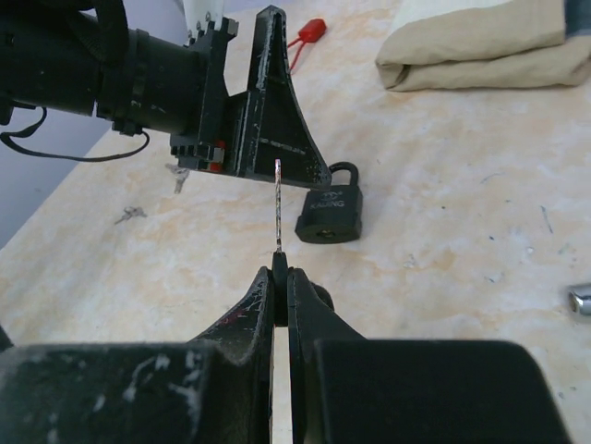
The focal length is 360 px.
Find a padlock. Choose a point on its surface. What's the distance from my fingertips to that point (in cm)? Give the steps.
Where the fingertips would meet: at (286, 274), depth: about 14.9 cm
Padlock: at (329, 219), depth: about 31.1 cm
Ahead = object depth - fingertip depth = 31.1 - 14.9 = 16.2 cm
Right of the fingertips: about 3.3 cm
Down from the fingertips: about -2.5 cm
Distance = sqrt(ahead^2 + right^2 + down^2) = sqrt(16.2^2 + 3.3^2 + (-2.5)^2) = 16.7 cm
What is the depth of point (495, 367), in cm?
3.3
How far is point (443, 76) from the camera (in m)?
0.36
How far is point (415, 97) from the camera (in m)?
0.39
